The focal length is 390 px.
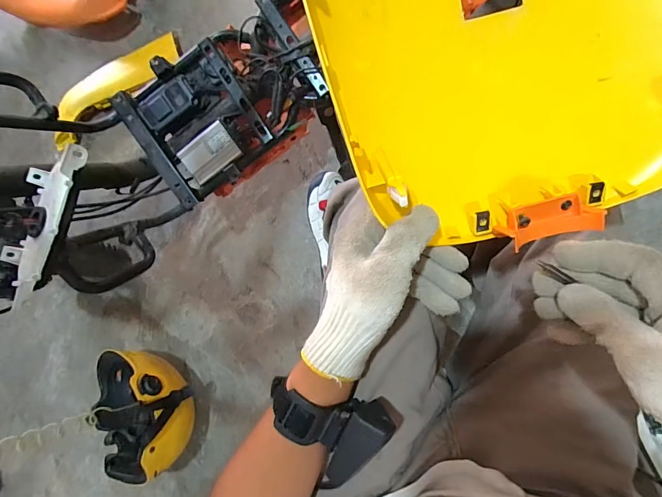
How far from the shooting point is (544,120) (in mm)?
330

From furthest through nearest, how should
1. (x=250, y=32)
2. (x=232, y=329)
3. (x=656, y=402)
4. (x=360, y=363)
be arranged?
(x=232, y=329), (x=250, y=32), (x=360, y=363), (x=656, y=402)

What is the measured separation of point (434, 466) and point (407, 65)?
35.1 cm

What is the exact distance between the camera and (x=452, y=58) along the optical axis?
0.32 m

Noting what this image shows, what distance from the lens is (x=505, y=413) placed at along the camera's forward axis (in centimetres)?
36.1

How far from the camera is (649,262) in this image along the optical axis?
24.0 cm

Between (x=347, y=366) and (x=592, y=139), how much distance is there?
0.28 m

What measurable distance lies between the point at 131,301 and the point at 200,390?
0.26 meters

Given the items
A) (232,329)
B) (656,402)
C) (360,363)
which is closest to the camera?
(656,402)

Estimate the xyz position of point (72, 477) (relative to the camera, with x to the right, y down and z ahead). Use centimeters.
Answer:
(-59.3, 52.6, 88.4)

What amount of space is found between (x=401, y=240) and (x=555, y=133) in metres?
0.18

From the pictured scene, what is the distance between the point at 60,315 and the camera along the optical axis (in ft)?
2.99

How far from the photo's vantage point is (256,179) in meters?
0.89

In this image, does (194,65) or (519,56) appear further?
(194,65)

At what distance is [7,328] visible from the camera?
92.6 centimetres

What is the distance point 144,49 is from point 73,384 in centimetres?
81.7

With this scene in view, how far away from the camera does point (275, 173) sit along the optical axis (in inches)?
34.99

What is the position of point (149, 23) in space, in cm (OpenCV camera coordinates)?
(-45.3, -55.9, 95.9)

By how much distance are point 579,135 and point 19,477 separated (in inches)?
49.66

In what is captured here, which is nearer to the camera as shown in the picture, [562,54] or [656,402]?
[656,402]

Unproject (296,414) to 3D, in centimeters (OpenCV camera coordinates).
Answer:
(-2.7, 13.0, 30.2)

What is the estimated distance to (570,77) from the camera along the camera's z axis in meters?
0.32

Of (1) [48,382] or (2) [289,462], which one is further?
(1) [48,382]
